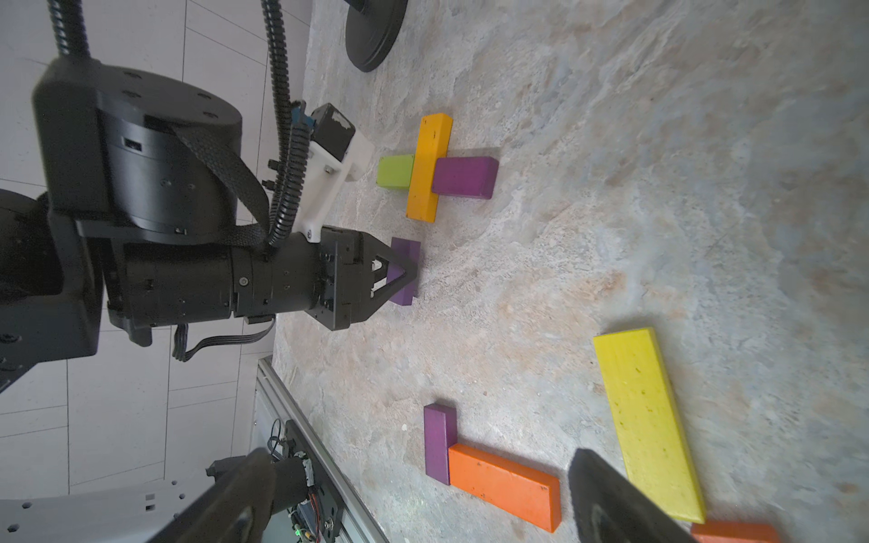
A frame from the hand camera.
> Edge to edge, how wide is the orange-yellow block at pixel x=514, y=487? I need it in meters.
About 0.035 meters across.
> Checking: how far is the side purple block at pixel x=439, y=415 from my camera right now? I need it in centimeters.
I'd say 27.8 centimeters.
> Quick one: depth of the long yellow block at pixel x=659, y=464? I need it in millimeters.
The long yellow block at pixel x=659, y=464 sits about 160 millimeters away.
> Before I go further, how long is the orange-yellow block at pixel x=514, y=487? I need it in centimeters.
I make the orange-yellow block at pixel x=514, y=487 about 9.2 centimeters.
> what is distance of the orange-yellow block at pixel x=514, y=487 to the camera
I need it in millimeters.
It's 221 millimeters away.
